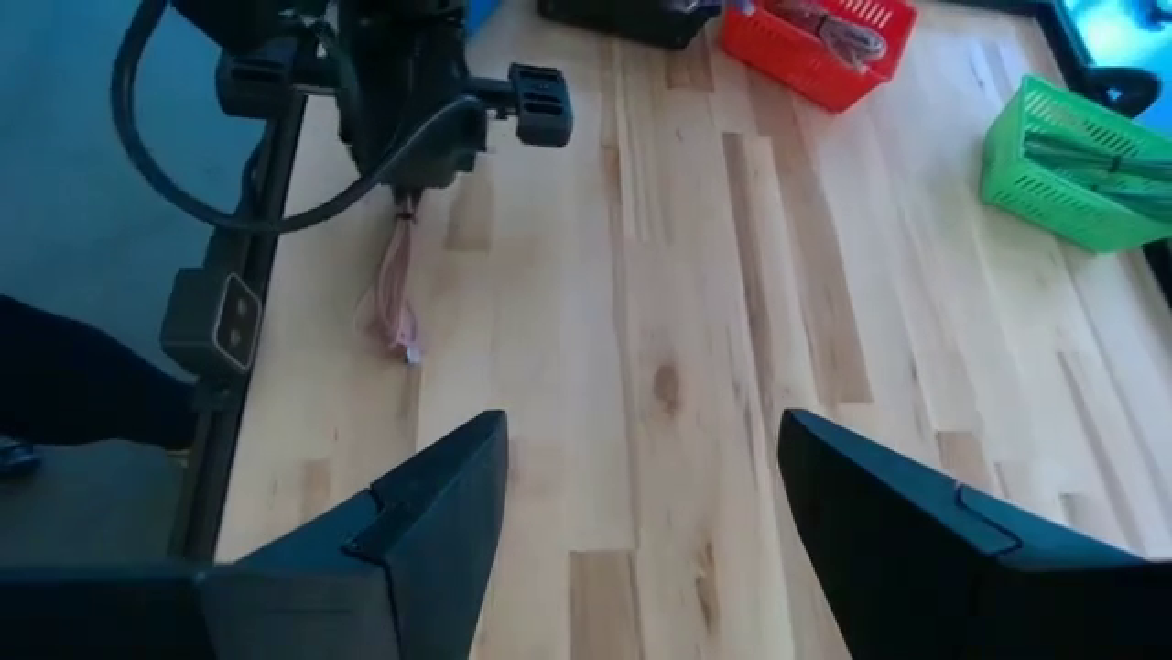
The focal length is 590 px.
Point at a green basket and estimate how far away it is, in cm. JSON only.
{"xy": [1048, 195], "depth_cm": 49.4}
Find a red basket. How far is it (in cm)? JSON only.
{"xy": [766, 43], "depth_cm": 49.9}
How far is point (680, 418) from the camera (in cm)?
38.8
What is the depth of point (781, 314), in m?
0.435
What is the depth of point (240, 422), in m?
0.331
